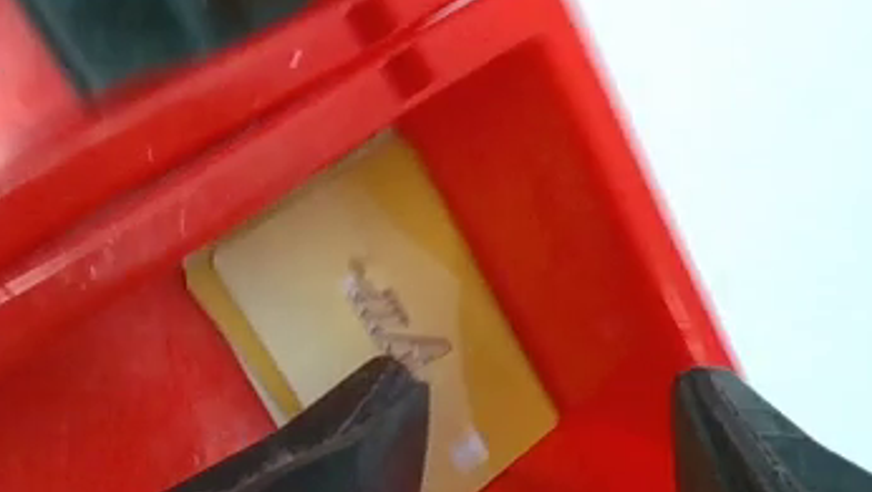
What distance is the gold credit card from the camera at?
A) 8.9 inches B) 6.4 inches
A
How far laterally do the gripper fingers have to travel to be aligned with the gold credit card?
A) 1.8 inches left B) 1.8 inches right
A
